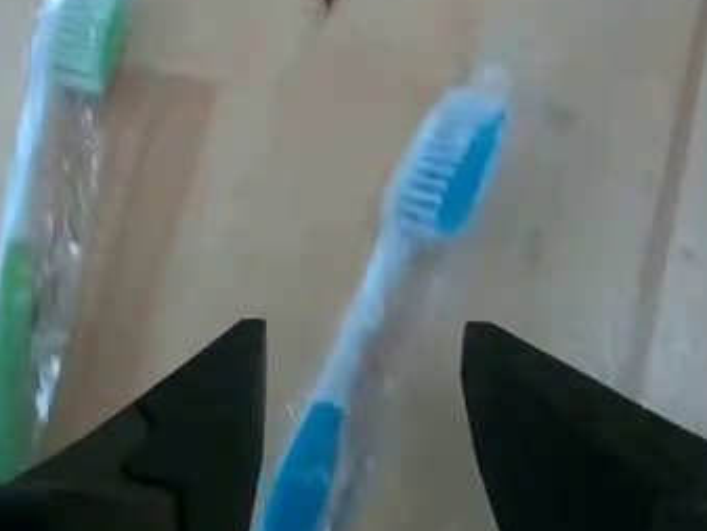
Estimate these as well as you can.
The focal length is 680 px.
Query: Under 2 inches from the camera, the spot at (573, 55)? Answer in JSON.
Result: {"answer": false}
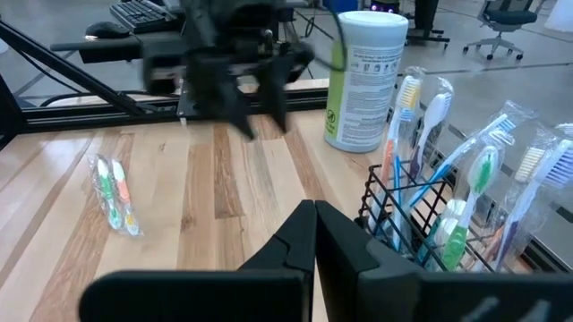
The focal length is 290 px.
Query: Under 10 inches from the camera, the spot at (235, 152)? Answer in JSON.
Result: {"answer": false}
